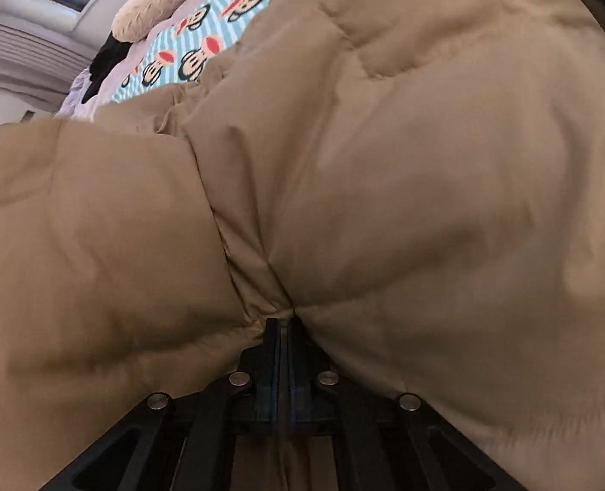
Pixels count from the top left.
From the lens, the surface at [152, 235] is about 8.9 centimetres away.
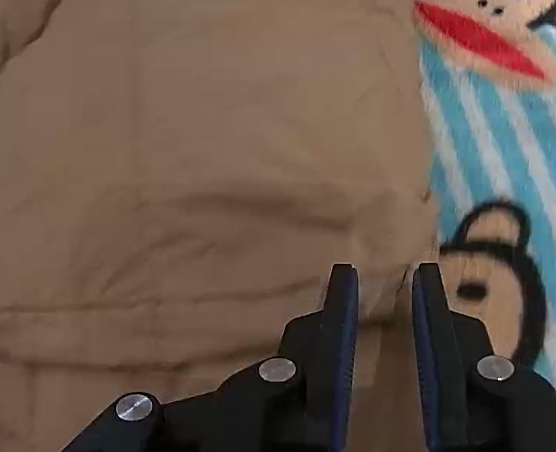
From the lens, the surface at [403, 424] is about 13.1 centimetres away.
